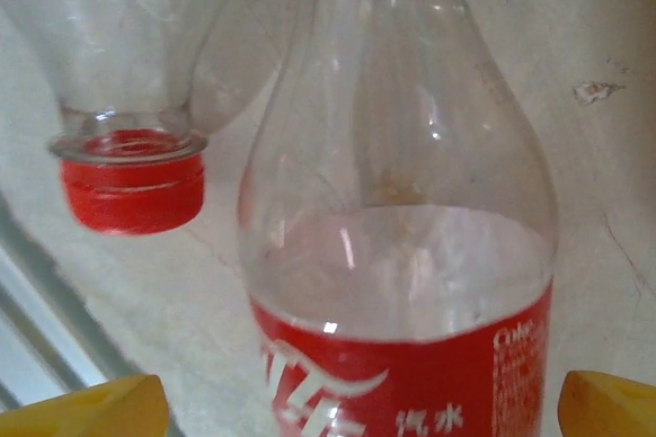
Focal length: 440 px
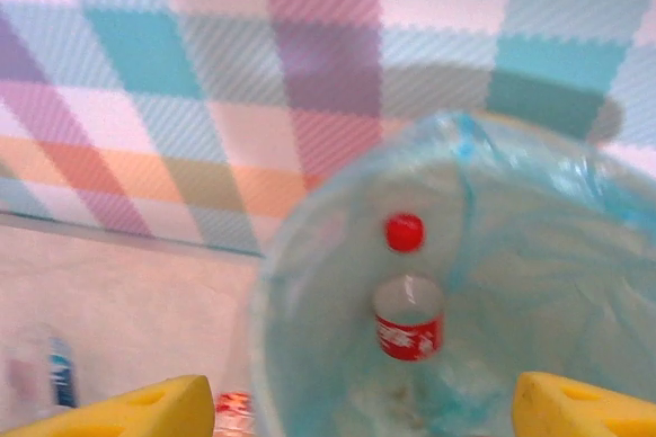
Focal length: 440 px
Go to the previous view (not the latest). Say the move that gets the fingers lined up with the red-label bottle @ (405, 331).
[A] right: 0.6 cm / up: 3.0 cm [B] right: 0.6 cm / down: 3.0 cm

[A] right: 0.6 cm / up: 3.0 cm

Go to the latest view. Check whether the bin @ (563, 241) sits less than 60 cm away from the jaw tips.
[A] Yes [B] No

[A] Yes

